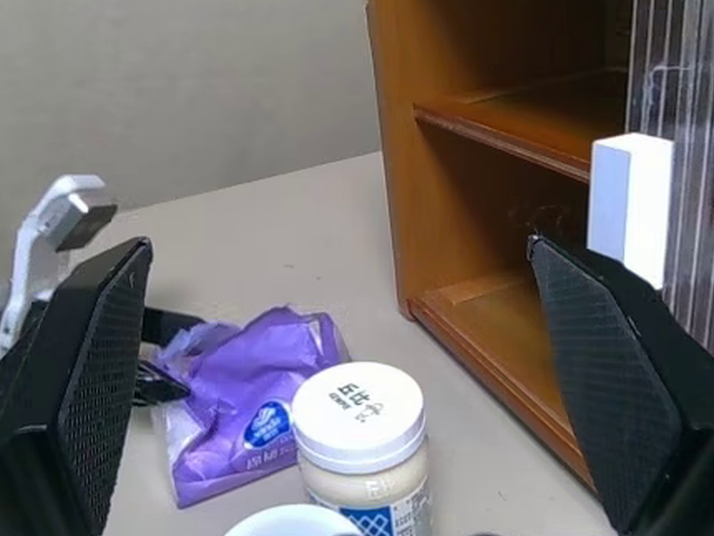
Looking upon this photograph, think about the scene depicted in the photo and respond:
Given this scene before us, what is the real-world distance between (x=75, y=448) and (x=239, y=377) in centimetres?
31.2

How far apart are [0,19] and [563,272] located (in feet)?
3.058

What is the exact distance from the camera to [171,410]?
386mm

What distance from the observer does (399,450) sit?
0.854 ft

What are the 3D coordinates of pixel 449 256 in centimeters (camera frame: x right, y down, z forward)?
(6.2, -0.9, 45.6)

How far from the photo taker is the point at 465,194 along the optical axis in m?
0.441

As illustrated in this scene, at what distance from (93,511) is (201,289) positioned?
479mm

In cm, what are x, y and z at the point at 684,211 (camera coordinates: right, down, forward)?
(11.2, -2.0, 23.4)

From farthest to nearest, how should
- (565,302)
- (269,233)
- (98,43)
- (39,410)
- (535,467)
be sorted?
(98,43) > (269,233) > (535,467) > (565,302) > (39,410)

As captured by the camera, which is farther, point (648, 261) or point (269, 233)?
point (269, 233)

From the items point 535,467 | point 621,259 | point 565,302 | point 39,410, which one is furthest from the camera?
point 535,467

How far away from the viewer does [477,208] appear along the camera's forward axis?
1.472ft

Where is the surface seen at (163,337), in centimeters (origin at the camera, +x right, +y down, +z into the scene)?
(-13.3, 4.8, 44.1)

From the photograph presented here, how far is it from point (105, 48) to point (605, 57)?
2.279ft

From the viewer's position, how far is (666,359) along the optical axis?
79 mm

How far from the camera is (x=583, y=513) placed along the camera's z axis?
1.067 feet

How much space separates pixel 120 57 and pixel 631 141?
820 mm

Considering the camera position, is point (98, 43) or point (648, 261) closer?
point (648, 261)

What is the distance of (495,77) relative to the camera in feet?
1.367

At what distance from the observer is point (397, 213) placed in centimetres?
43.1

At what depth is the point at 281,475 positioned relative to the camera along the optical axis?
1.189ft

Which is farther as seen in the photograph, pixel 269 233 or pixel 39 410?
pixel 269 233

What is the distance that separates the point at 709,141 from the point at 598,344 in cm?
15.9
